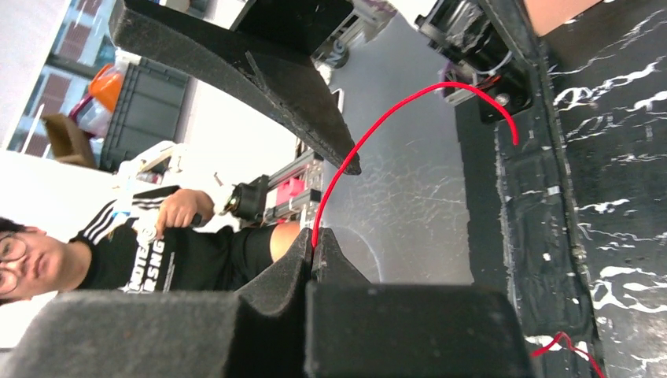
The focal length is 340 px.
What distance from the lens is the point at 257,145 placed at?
2.363m

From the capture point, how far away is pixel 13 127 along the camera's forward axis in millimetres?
2045

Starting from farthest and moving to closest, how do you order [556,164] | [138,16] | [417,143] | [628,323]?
[417,143], [556,164], [628,323], [138,16]

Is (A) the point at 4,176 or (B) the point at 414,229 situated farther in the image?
(A) the point at 4,176

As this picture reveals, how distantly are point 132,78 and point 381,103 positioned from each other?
75.69 inches

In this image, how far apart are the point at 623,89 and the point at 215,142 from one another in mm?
2152

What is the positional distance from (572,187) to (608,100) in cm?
9.8

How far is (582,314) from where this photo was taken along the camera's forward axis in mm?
336

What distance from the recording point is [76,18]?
2293 mm

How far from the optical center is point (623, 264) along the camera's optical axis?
318 mm

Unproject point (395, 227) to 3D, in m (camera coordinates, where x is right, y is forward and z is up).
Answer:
(0.104, 0.584, -0.059)

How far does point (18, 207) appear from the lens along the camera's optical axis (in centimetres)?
123.7

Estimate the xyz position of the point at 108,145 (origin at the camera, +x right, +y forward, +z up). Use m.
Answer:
(-1.271, 1.900, 0.265)

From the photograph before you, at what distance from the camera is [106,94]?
1.946m

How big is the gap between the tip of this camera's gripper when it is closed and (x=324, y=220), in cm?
63.1

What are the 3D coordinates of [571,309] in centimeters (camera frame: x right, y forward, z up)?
(24.2, 34.4, -11.9)

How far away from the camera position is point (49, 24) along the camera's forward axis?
2201 millimetres

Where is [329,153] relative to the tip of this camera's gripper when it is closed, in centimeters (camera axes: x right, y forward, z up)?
(0.6, 1.3, 3.6)

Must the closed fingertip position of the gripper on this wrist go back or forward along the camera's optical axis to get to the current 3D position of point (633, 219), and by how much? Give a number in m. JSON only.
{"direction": "forward", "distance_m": 0.170}

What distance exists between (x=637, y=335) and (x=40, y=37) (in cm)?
305.9

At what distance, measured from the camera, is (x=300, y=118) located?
156 millimetres

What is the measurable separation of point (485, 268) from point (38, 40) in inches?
114.43

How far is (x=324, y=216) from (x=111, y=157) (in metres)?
1.686

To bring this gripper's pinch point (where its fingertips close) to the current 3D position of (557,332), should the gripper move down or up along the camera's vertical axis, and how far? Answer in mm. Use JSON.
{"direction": "down", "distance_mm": 127}

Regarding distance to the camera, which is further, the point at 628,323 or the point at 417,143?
the point at 417,143

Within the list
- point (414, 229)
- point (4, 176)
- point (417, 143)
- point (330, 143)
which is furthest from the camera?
point (4, 176)

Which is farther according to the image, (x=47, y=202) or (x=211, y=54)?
(x=47, y=202)
